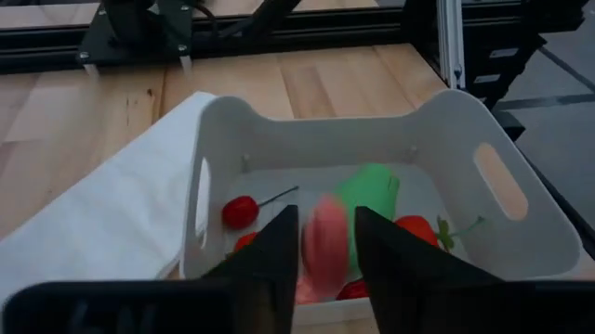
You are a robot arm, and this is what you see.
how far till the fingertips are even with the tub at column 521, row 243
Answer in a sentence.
The gripper's remaining advance to be level with the tub at column 521, row 243 is 5.8 cm.
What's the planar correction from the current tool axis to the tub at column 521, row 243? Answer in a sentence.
The in-plane displacement between the gripper axis and the tub at column 521, row 243 amounts to 12.3 cm to the right and 4.8 cm down.
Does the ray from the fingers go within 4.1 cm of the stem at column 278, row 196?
No
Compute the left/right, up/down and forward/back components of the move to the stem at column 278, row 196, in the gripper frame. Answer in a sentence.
Using the gripper's own axes, the move from the fingertips to the stem at column 278, row 196 is 2.8 cm to the left, 4.8 cm down and 12.4 cm forward.
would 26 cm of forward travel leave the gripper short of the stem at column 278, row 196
No
